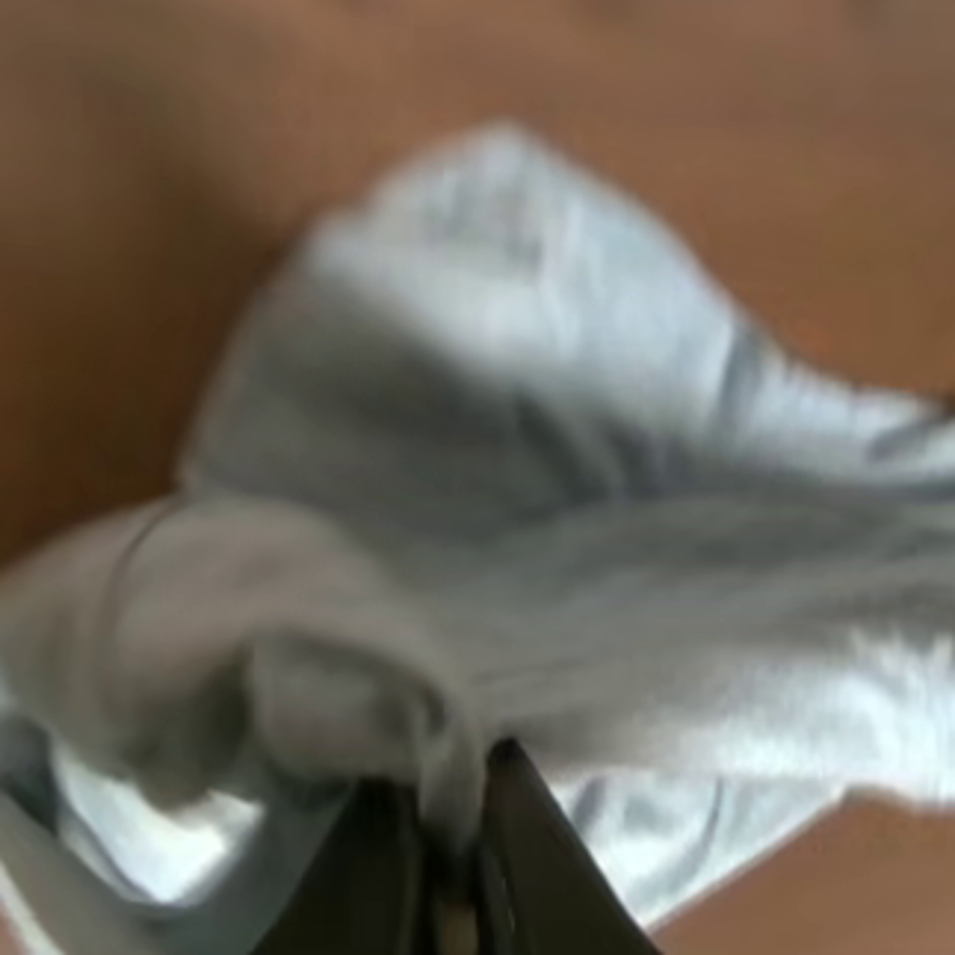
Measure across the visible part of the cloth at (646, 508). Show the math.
Physical size ≈ 23.3 cm
Edge pixels: (612, 192), (690, 901)
Size in pixels = √((690 − 612)² + (901 − 192)²) = 713 px
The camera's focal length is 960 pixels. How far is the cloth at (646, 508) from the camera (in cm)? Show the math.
Distance = focal length × physical size ÷ size in pixels = 960 × 23.3 ÷ 713 = 31.4 cm
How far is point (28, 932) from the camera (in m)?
0.22
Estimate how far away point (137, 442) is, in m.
0.27
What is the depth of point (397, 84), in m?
0.33
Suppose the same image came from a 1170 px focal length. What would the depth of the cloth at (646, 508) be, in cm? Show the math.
Distance = focal length × physical size ÷ size in pixels = 1170 × 23.3 ÷ 713 = 38.2 cm
